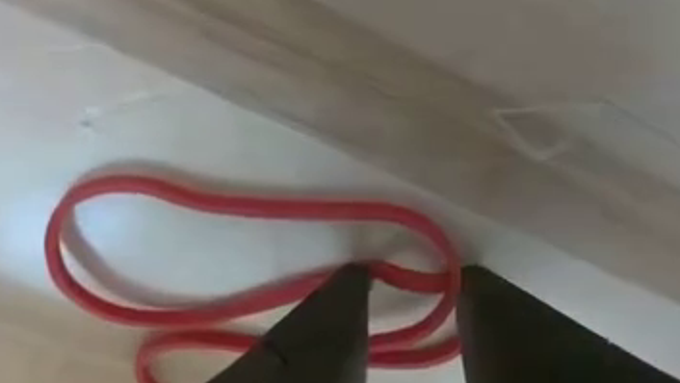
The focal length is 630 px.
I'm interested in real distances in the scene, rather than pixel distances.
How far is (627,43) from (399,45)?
29 mm

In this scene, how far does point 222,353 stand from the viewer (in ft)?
0.387

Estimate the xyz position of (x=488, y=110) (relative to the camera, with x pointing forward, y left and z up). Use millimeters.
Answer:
(84, -20, 11)

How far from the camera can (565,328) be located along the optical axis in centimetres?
7.9

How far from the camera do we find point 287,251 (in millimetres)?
101

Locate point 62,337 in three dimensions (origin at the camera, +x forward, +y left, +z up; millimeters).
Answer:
(115, 50, -26)

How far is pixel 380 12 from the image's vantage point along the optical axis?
0.077 m

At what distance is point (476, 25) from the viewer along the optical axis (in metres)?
0.077

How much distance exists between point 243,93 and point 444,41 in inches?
1.07

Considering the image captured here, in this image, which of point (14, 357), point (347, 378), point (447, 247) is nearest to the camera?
point (347, 378)

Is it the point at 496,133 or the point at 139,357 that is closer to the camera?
the point at 496,133

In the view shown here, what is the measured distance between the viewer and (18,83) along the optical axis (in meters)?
0.084

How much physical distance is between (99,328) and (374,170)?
60mm

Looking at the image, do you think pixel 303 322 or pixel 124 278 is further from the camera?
pixel 124 278

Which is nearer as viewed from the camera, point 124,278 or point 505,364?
point 505,364

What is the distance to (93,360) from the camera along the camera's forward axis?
4.67 inches

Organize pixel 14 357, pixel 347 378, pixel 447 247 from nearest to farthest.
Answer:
pixel 347 378
pixel 447 247
pixel 14 357

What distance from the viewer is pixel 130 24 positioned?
3.09 inches

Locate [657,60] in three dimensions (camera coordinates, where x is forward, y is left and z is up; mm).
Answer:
(79, -41, 17)

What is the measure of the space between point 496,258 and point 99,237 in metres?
0.063

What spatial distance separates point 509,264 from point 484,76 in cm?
3.5

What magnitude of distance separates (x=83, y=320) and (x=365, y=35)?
0.073 meters

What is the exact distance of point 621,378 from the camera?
0.066m
